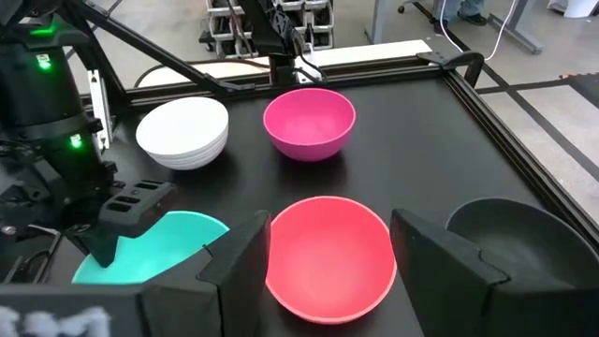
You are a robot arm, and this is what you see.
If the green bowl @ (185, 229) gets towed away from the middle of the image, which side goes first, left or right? left
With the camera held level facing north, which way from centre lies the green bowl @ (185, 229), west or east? west
